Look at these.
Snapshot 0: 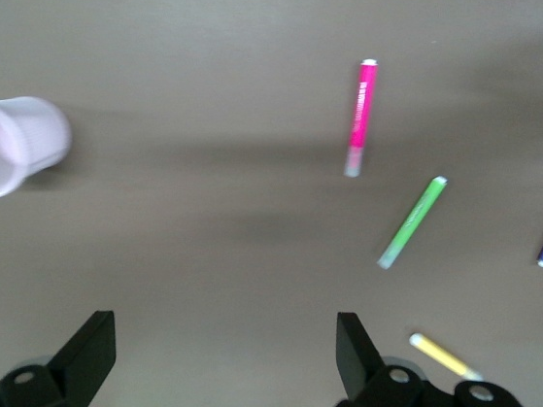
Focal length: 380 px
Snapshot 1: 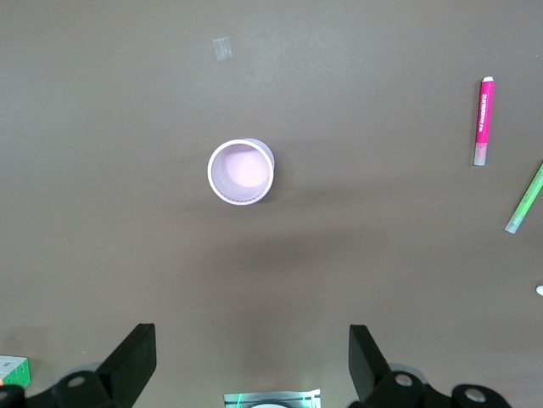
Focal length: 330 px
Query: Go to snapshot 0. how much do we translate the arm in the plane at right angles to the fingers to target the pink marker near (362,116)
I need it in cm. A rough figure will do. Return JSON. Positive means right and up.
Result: {"right_cm": 13, "up_cm": 11}
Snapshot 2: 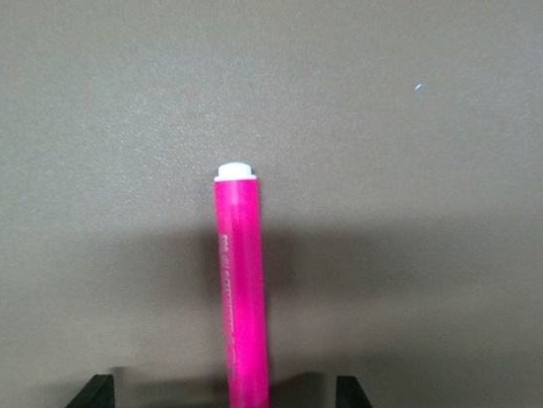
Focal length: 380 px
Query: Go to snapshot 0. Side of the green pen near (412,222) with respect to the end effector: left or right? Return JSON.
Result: {"answer": "right"}
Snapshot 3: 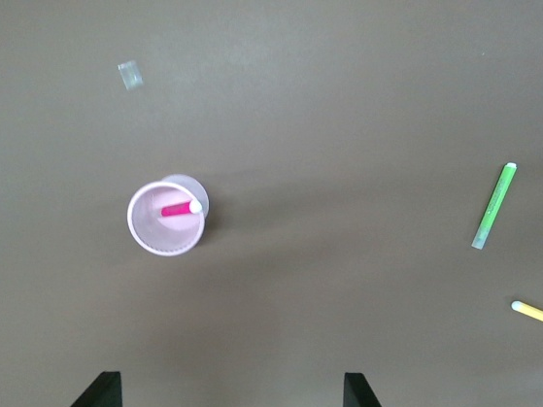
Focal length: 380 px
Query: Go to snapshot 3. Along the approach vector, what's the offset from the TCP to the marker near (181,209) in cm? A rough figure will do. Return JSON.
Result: {"answer_cm": 37}
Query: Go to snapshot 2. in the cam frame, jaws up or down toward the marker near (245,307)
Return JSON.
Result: {"answer": "up"}
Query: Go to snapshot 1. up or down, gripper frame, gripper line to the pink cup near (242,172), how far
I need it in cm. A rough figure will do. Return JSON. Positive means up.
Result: {"up_cm": 9}
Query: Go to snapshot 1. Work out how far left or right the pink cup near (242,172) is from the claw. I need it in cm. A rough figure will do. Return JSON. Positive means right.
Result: {"right_cm": -4}
